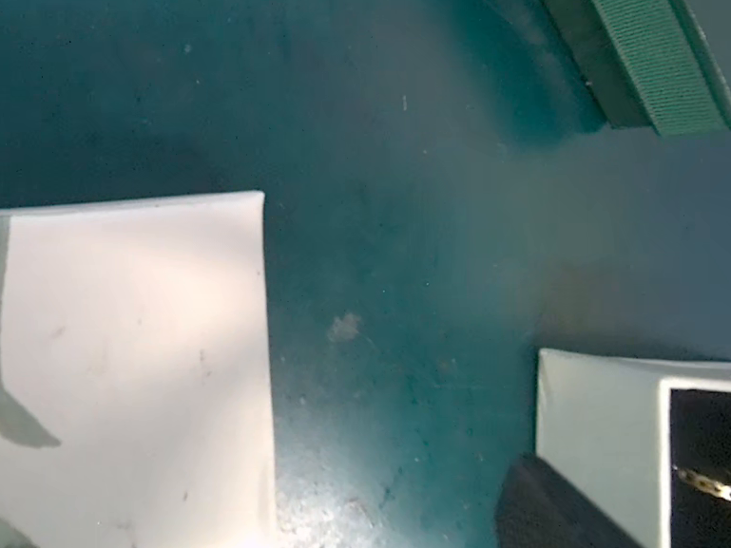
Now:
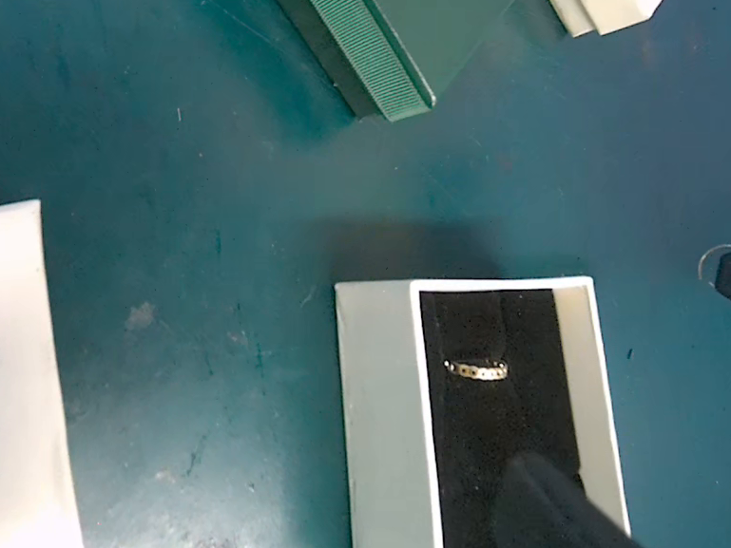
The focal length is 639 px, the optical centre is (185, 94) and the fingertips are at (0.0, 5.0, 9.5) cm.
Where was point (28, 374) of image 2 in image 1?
[240, 389]
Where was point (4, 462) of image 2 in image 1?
[209, 482]
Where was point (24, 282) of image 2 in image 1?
[242, 284]
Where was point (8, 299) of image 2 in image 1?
[224, 301]
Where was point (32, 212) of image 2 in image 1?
[255, 205]
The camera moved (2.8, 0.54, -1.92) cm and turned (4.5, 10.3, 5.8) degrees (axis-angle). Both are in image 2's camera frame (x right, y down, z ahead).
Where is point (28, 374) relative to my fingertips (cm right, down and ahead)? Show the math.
In image 1: (240, 389)
Lens distortion: small
Corrected for the turn = (240, 389) rotated by (-4.5, -10.3, -5.8) degrees = (158, 450)
Disparity in x = 158 - 28 = 130 px
Pixels from centre = 158 - 185 = -27 px
Depth = (focal length * move right - pixels from centre * move ahead) / disparity = (639 * 2.8 - (-27) * (-1.92)) / 130 = (1789.2 - 51.84) / 130 = 1737.36 / 130 = 13.4 cm
Right of the camera ~ -3.3 cm
Down from the camera ~ 5.5 cm
From the fingertips = (right, down, depth) - fingertips = (-3.3, 5.5, 13.4) - (0.0, 5.0, 9.5) = (-3.3, 0.5, 3.9) cm
Between the fingers? no
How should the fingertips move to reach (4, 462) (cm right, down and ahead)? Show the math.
In image 1: (209, 482)
Lens distortion: small
Corrected for the turn = (209, 482) rotated by (-4.5, -10.3, -5.8) degrees = (136, 557)
Disparity in x = 136 - 4 = 132 px
Pixels from centre = 136 - 185 = -49 px
Depth = (focal length * move right - pixels from centre * move ahead) / disparity = (639 * 2.8 - (-49) * (-1.92)) / 132 = (1789.2 - 94.08) / 132 = 1695.12 / 132 = 12.8 cm
Right of the camera ~ -3.7 cm
Down from the camera ~ 6.9 cm
From the fingertips = (right, down, depth) - fingertips = (-3.7, 6.9, 12.8) - (0.0, 5.0, 9.5) = (-3.7, 1.9, 3.3) cm
Between the fingers? no
